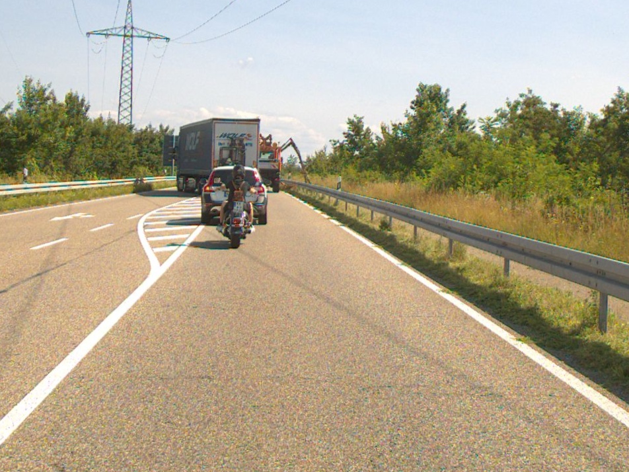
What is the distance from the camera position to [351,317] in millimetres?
11058

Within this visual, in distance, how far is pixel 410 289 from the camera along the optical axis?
13.8m

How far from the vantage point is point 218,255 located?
18.8 m

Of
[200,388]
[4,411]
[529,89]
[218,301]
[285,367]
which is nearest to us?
[4,411]

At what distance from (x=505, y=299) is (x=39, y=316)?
5194 millimetres

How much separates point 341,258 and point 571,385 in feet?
36.6

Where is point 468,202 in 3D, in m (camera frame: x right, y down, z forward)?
(4.62, -0.96, 32.18)

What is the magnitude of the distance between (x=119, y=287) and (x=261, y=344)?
4566 millimetres

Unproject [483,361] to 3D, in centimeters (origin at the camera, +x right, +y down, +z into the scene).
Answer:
(136, 96, 866)

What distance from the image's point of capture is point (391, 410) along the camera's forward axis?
22.5 feet

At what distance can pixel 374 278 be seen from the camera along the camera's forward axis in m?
15.3

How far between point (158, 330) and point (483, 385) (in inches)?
138

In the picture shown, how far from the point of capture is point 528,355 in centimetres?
904

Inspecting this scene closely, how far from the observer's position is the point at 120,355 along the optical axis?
8.68m

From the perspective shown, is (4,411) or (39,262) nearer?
(4,411)

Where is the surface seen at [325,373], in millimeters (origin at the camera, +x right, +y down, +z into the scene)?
(79, 973, 8003)

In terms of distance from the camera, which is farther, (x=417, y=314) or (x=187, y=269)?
(x=187, y=269)

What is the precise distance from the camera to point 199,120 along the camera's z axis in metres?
61.0

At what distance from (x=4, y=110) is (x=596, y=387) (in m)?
55.4

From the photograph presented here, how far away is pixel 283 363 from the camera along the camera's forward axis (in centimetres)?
844

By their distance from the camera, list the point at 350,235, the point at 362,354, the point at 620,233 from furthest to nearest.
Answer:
the point at 350,235 > the point at 620,233 > the point at 362,354

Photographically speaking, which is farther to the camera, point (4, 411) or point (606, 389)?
point (606, 389)

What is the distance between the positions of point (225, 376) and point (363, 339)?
215 centimetres
